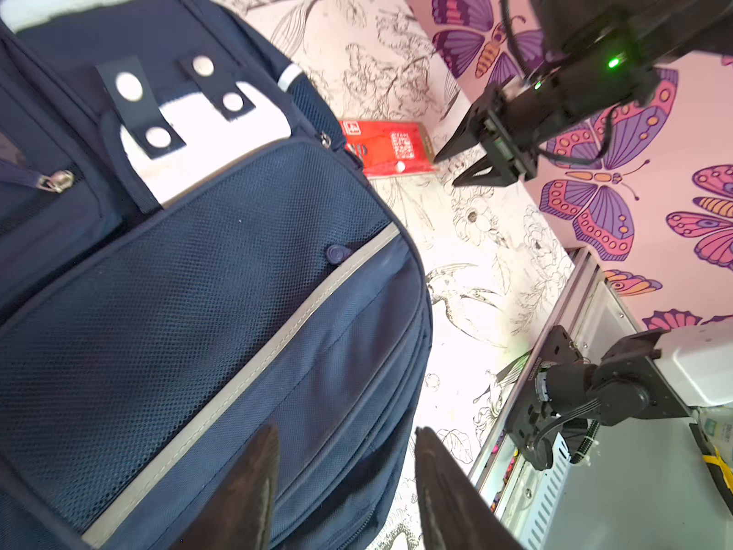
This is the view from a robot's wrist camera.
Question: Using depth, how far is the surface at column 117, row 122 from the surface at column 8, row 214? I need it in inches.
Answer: 3.1 in.

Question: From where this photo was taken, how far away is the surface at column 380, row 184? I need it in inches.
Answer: 15.9 in.

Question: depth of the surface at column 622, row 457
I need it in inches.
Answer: 20.0 in.

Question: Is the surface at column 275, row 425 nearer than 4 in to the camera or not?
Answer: Nope.

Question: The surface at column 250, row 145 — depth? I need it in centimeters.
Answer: 21.5 cm.

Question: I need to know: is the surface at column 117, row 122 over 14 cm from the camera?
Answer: Yep.

